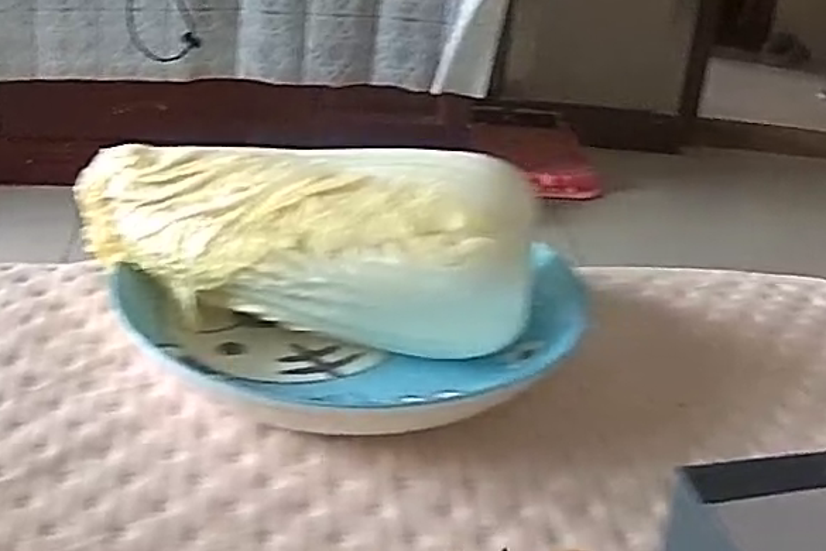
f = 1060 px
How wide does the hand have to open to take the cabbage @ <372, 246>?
Close to 71 millimetres.
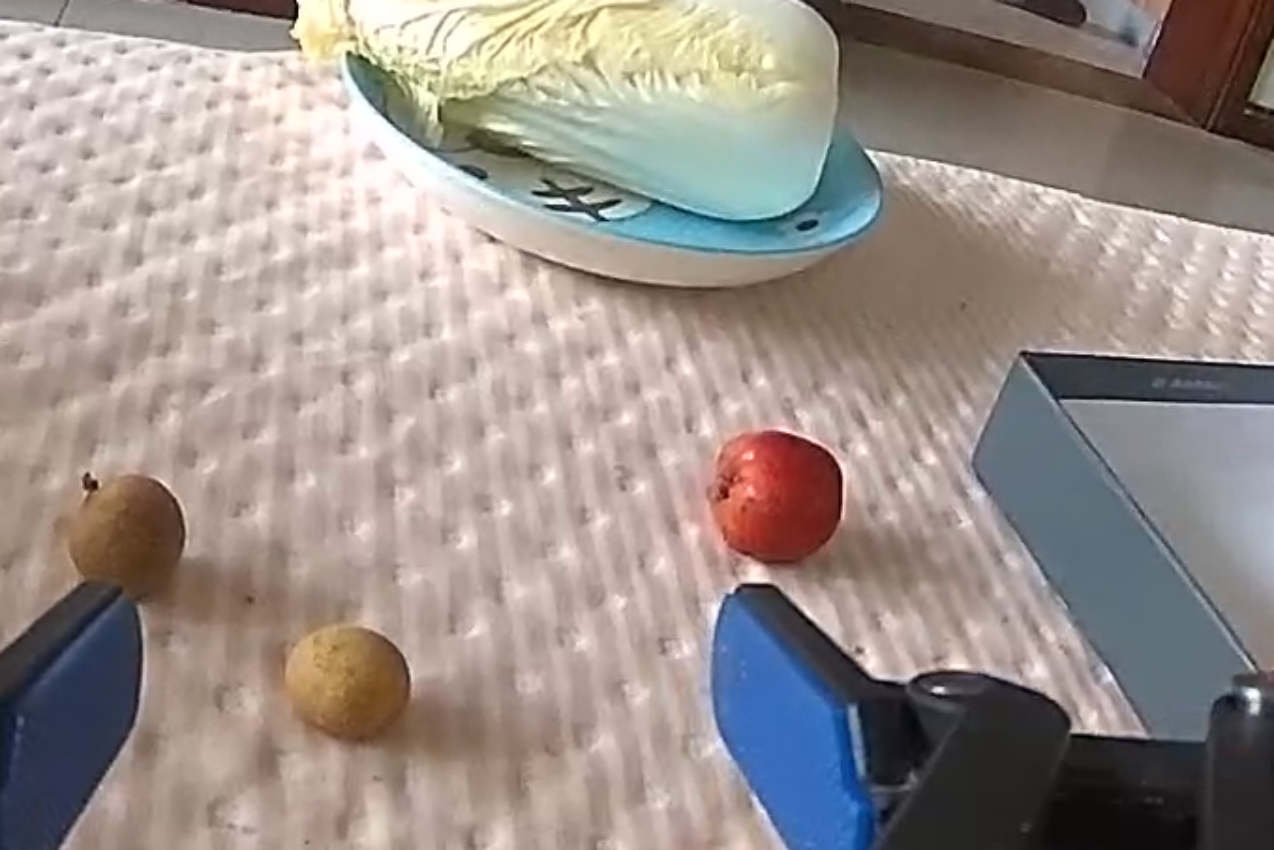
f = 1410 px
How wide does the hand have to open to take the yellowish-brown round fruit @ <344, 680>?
Close to 25 millimetres.
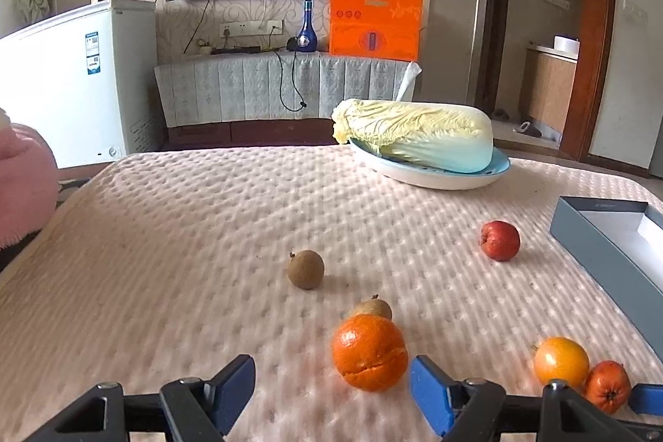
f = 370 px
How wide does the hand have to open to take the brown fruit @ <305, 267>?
Close to 26 millimetres.
